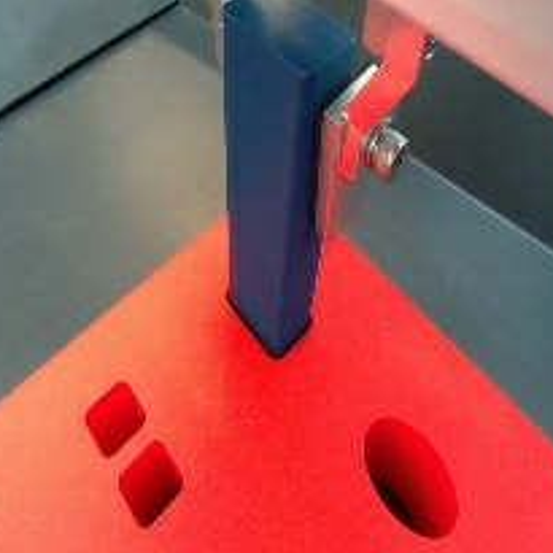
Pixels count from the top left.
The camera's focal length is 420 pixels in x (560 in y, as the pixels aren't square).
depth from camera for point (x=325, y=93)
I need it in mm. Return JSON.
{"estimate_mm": 109}
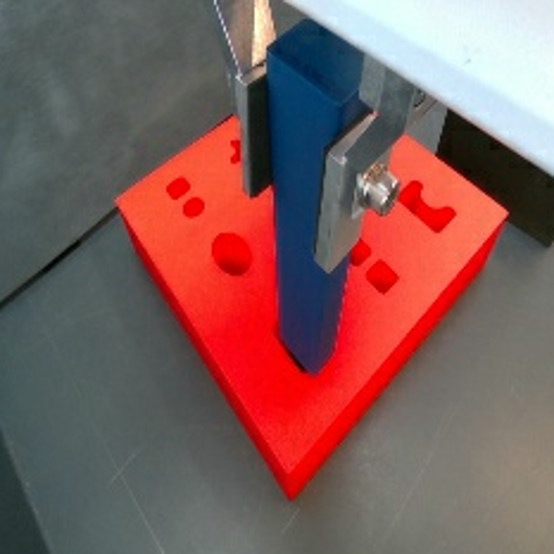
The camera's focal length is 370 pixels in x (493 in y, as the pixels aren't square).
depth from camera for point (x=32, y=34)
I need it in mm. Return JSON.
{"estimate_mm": 342}
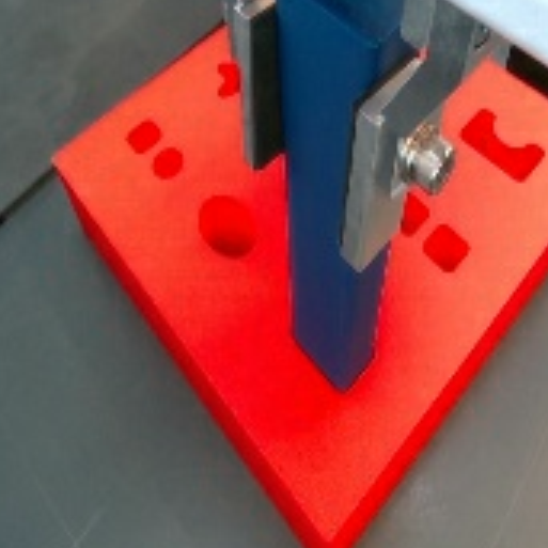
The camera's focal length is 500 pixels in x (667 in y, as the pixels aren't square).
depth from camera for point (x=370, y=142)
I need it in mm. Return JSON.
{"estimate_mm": 117}
